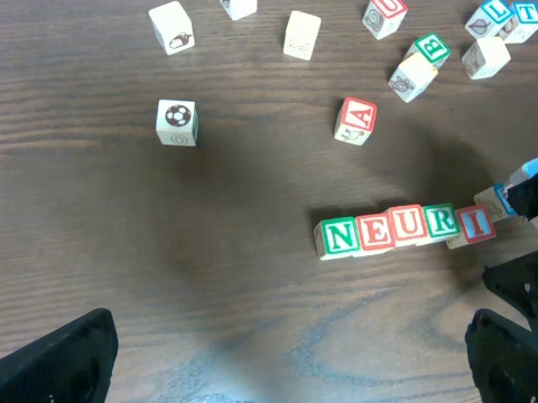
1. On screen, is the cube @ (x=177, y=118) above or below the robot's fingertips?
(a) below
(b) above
b
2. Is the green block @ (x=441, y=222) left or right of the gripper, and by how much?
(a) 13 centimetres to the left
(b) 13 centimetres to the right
b
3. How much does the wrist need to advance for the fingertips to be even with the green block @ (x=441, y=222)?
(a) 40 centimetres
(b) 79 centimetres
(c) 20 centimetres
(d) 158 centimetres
c
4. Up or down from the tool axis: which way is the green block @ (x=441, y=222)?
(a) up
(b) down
b
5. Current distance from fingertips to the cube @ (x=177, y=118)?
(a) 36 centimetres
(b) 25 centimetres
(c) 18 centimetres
b
